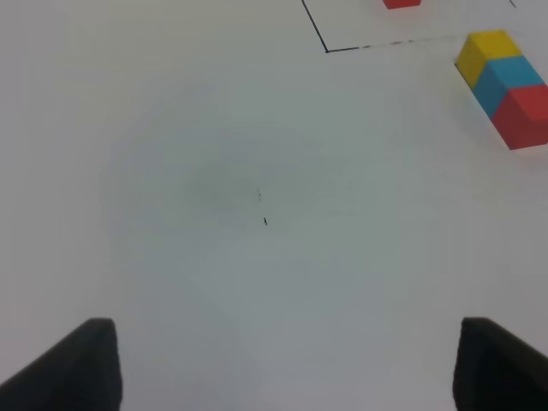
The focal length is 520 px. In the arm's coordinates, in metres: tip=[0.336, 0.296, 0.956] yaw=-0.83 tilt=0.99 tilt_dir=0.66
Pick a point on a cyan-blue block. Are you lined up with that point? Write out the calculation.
Cyan-blue block: at (503, 74)
Where the gripper would land if lowered vertically: below the picture
Offset right in the picture ≈ 0.221 m
Offset up in the picture ≈ 0.311 m
Picture right, in the arm's axes = (cos(yaw), sin(yaw)) = (cos(-0.83), sin(-0.83)) = (0.675, -0.738)
Picture up, in the arm's axes = (-sin(yaw), cos(yaw)) = (0.738, 0.675)
Move = offset right × picture right + offset up × picture up = 0.221 × (0.675, -0.738) + 0.311 × (0.738, 0.675) = (0.379, 0.047) m
Goal = tip + move = (0.336, 0.296) + (0.379, 0.047) = (0.715, 0.343) m
Length of the move = √(0.379² + 0.047²) = 0.382 m
Lined up (within 0.02 m)? 0.382 ≥ 0.02, so no
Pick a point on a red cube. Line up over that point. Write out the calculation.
Red cube: at (520, 119)
Where the gripper would land if lowered vertically: below the picture
Offset right in the picture ≈ 0.229 m
Offset up in the picture ≈ 0.267 m
Picture right, in the arm's axes = (cos(yaw), sin(yaw)) = (cos(-0.83), sin(-0.83)) = (0.675, -0.738)
Picture up, in the arm's axes = (-sin(yaw), cos(yaw)) = (0.738, 0.675)
Move = offset right × picture right + offset up × picture up = 0.229 × (0.675, -0.738) + 0.267 × (0.738, 0.675) = (0.352, 0.011) m
Goal = tip + move = (0.336, 0.296) + (0.352, 0.011) = (0.688, 0.307) m
Length of the move = √(0.352² + 0.011²) = 0.352 m
Lined up before moving (within 0.02 m)? 0.352 ≥ 0.02, so no
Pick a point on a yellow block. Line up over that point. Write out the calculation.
Yellow block: at (484, 46)
Where the gripper would land if lowered vertically: below the picture
Offset right in the picture ≈ 0.214 m
Offset up in the picture ≈ 0.351 m
Picture right, in the arm's axes = (cos(yaw), sin(yaw)) = (cos(-0.83), sin(-0.83)) = (0.675, -0.738)
Picture up, in the arm's axes = (-sin(yaw), cos(yaw)) = (0.738, 0.675)
Move = offset right × picture right + offset up × picture up = 0.214 × (0.675, -0.738) + 0.351 × (0.738, 0.675) = (0.403, 0.079) m
Goal = tip + move = (0.336, 0.296) + (0.403, 0.079) = (0.739, 0.375) m
Length of the move = √(0.403² + 0.079²) = 0.411 m
Lined up before moving (within 0.02 m)? 0.411 ≥ 0.02, so no
